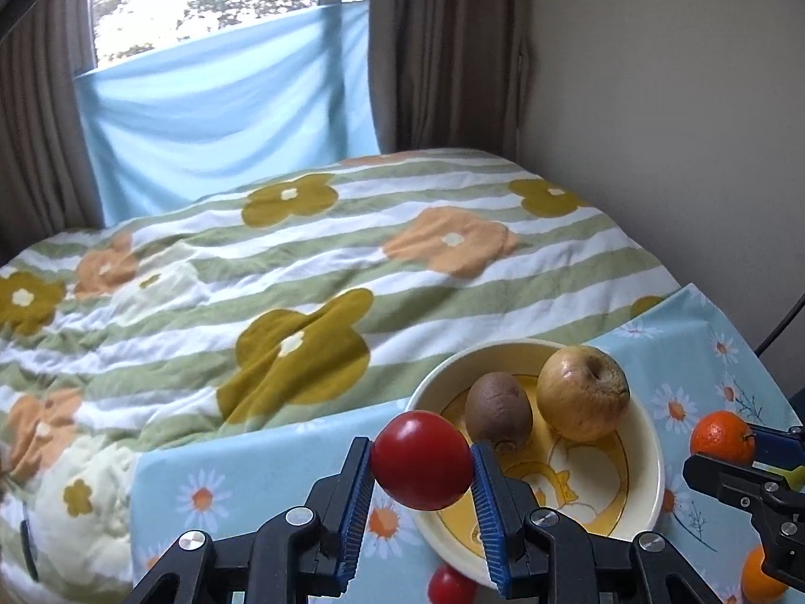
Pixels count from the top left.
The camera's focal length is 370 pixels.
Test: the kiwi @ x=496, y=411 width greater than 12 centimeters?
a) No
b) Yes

a

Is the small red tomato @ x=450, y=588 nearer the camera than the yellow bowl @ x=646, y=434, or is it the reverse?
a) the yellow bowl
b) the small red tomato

b

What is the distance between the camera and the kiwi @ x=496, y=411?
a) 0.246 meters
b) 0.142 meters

a

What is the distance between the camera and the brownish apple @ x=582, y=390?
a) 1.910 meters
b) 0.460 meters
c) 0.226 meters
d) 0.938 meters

c

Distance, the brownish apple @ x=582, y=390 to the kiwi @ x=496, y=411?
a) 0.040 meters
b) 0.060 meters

b

